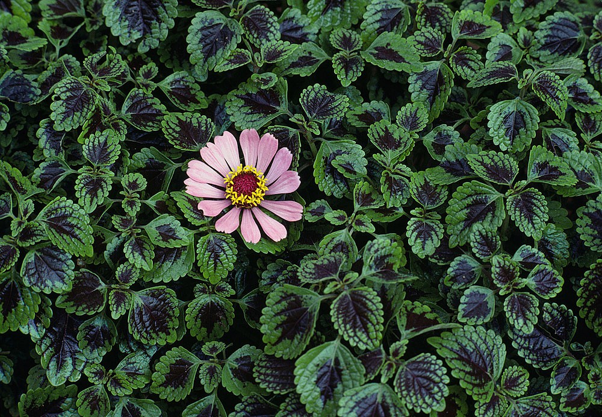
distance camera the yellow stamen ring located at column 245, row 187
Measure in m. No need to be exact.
The yellow stamen ring located at column 245, row 187 sits about 0.40 m away.
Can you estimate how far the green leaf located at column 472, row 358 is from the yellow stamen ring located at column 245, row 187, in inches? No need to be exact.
About 6 in apart.
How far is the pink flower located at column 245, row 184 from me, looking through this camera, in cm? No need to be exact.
About 40 cm from the camera.
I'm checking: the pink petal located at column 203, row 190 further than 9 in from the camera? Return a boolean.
true
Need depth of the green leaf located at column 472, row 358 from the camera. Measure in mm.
It's roughly 359 mm from the lens.
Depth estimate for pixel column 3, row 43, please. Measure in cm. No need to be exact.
It's roughly 43 cm from the lens.
